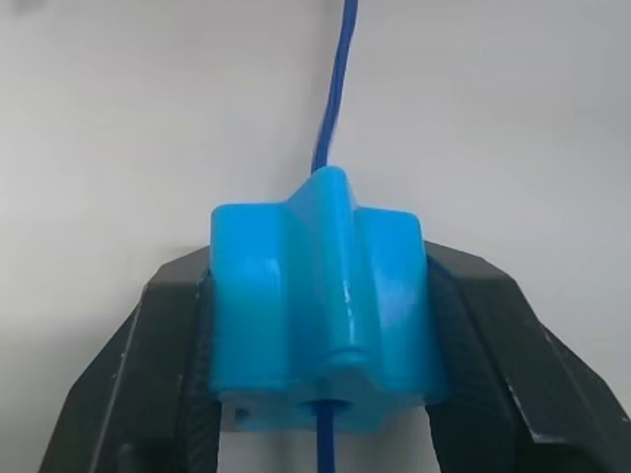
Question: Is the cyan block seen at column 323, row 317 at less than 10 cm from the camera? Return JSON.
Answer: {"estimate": true}

